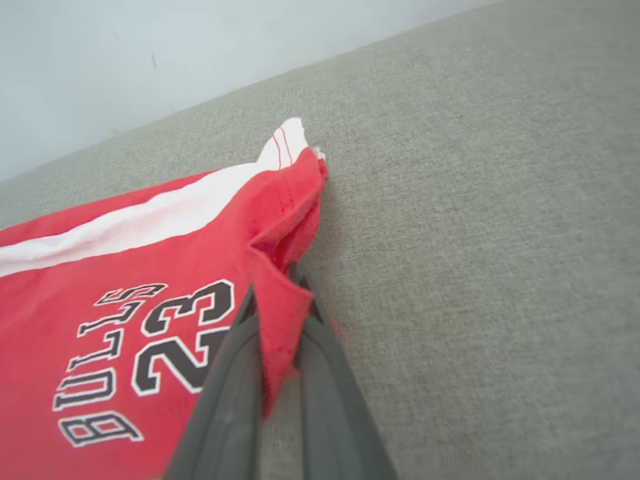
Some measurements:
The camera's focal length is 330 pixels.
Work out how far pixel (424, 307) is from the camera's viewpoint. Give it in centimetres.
13.0

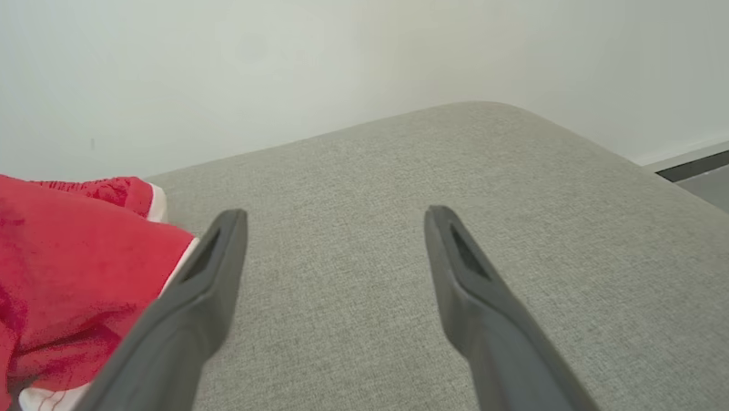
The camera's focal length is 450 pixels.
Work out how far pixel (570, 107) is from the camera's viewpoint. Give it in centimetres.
69.2

